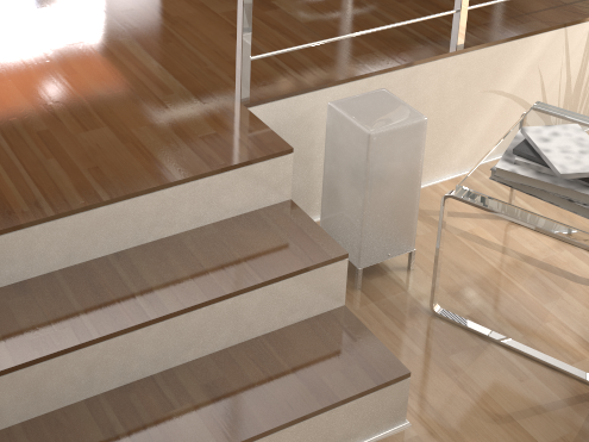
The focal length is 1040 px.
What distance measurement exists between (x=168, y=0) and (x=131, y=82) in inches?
23.6

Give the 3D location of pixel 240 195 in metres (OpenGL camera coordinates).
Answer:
(-0.13, 0.06, -2.65)

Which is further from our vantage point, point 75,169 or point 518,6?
point 518,6

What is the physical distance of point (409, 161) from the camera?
9.26ft

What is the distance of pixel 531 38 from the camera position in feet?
11.0

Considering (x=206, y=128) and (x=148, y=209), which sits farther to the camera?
(x=206, y=128)

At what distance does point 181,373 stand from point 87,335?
256 mm

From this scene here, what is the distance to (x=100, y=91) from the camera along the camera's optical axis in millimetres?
2854

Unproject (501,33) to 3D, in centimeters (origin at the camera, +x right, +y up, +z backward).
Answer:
(65, 58, -330)

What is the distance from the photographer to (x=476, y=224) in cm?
325

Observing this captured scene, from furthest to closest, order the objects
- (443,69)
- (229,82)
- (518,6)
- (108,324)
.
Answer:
(518,6) > (443,69) > (229,82) > (108,324)

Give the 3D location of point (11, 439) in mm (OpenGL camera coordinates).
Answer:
(-583, -440, -2249)

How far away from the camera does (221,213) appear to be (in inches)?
104

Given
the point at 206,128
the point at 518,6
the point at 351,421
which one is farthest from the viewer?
the point at 518,6

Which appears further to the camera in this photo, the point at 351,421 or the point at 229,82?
the point at 229,82

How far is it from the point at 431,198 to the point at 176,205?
3.48 ft

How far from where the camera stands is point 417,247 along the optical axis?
3140mm

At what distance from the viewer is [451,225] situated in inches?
128

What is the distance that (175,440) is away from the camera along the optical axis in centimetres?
229

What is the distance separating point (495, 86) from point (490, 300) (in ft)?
2.42

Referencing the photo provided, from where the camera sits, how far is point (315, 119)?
119 inches

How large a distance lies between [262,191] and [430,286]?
592mm

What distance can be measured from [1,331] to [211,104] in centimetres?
87
